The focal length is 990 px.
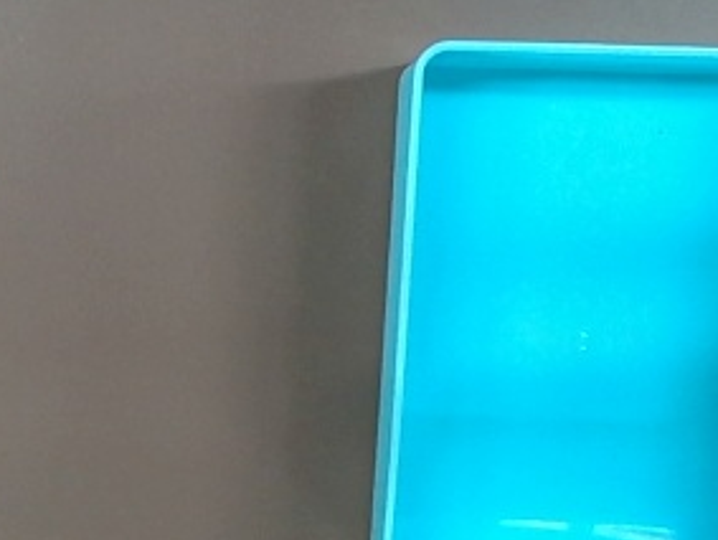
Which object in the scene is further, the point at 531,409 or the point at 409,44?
the point at 531,409

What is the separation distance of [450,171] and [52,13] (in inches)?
9.10

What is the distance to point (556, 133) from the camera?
551 mm

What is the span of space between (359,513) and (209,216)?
197mm

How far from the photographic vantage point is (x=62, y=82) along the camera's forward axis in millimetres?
513

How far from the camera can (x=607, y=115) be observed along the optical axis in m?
0.552

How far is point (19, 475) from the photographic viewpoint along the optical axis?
55.5 cm

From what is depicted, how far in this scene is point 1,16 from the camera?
502mm

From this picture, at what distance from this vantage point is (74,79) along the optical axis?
513 millimetres

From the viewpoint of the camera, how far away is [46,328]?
0.539 metres

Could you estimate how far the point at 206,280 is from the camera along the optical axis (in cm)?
54.5

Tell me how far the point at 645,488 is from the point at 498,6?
29.0 centimetres

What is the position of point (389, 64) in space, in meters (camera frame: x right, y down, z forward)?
(0.015, -0.110, 0.532)

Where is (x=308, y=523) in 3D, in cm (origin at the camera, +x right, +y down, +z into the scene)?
(-3.1, 15.0, 58.2)

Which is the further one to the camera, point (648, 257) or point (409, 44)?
point (648, 257)

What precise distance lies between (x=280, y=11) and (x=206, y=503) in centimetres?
28.4

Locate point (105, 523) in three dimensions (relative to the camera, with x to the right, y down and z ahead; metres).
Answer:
(-0.150, 0.151, 0.567)

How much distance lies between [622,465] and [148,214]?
1.015 feet

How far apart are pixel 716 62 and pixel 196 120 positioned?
263mm

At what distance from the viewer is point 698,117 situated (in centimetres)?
55.8
